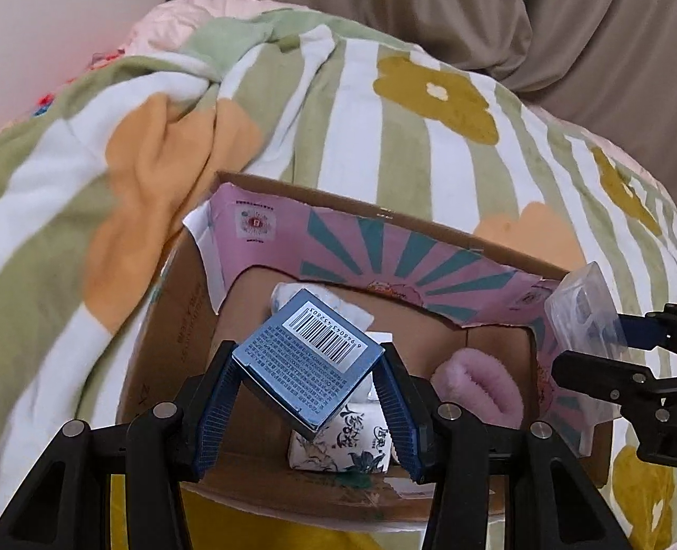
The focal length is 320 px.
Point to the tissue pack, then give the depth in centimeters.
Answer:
(340, 446), 17.5 centimeters

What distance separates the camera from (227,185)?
7.38 inches

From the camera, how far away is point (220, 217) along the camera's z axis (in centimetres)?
19.5

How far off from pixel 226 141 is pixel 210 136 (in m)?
0.018

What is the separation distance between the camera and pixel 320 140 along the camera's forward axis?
1.207 ft

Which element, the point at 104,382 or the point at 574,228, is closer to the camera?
the point at 104,382

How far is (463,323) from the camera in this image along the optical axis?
10.41 inches

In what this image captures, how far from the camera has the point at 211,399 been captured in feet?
0.267

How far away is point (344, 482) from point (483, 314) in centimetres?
17.3

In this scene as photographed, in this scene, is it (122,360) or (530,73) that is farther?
(530,73)

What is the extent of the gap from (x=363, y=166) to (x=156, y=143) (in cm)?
22.9

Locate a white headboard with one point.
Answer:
[24,51]

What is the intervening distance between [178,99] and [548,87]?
0.984 m

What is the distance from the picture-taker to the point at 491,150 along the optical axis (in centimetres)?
45.6

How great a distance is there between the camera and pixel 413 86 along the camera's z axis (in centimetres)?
51.8

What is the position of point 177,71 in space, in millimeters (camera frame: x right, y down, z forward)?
(-181, -236, 284)

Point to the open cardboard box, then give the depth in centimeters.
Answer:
(361, 220), 20.1 centimeters

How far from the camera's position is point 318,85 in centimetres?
41.3

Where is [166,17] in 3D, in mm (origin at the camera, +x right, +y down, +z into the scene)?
(-295, -464, 378)

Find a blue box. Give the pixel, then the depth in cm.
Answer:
(308, 362), 9.7 cm

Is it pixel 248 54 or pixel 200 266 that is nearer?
pixel 200 266
